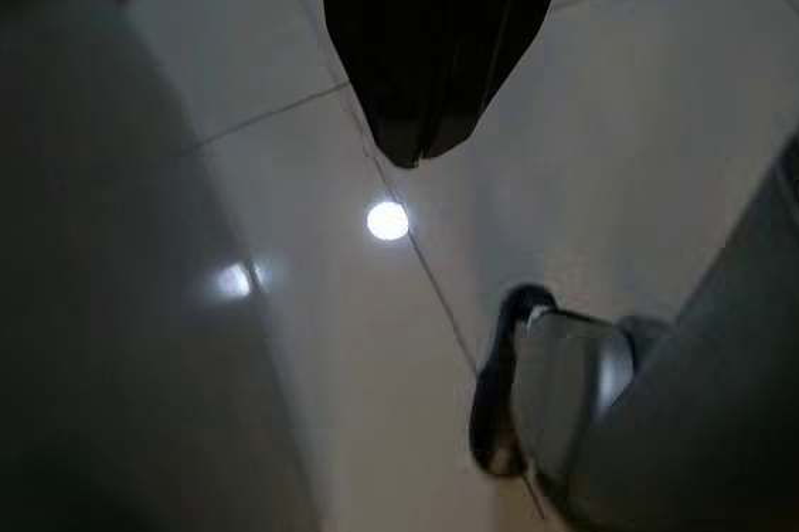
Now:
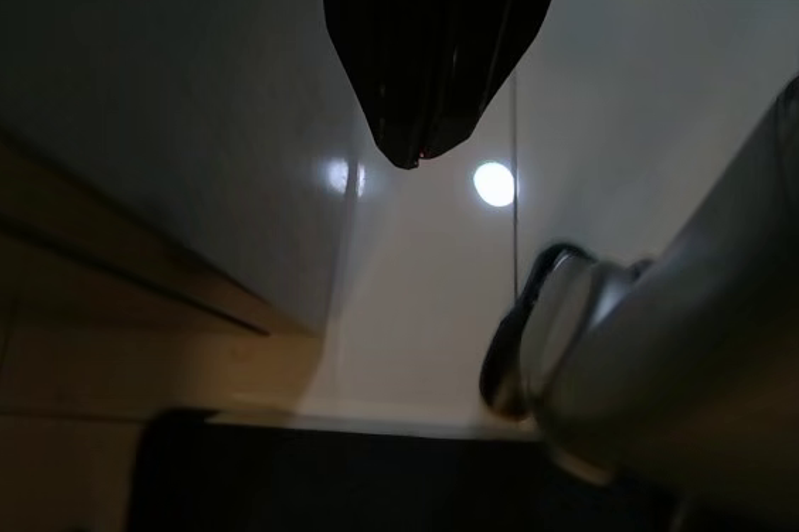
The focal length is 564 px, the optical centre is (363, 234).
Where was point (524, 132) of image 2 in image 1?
[586, 243]
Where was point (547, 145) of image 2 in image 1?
[612, 246]
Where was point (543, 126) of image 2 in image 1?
[600, 230]
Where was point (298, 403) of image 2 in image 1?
out of view
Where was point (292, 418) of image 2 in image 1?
out of view
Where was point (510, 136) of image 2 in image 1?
[575, 252]
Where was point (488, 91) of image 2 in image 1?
on the gripper
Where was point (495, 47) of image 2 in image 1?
on the gripper
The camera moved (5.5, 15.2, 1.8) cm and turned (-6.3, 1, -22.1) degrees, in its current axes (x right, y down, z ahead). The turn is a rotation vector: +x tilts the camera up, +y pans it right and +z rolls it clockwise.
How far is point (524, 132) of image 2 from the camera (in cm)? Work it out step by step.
In image 1: (586, 243)
Lens distortion: small
With the camera's turn undone = (586, 243) rotated by (6.3, -1, 22.1) degrees = (566, 263)
Parallax in y = 263 − 132 = 131 px
Pixels from centre = 263 − 234 = 29 px
Depth = (focal length × move down − pixels from centre × move ahead) ÷ parallax = (564 × 15.2 − 29 × 1.8) ÷ 131 = (8572.8 − 52.2) ÷ 131 = 8520.6 ÷ 131 = 65.0 cm
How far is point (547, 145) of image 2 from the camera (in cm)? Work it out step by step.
In image 1: (612, 246)
Lens distortion: small
With the camera's turn undone = (612, 246) rotated by (6.3, -1, 22.1) degrees = (588, 276)
Parallax in y = 276 − 145 = 131 px
Pixels from centre = 276 − 234 = 42 px
Depth = (focal length × move down − pixels from centre × move ahead) ÷ parallax = (564 × 15.2 − 42 × 1.8) ÷ 131 = (8572.8 − 75.6) ÷ 131 = 8497.2 ÷ 131 = 64.9 cm
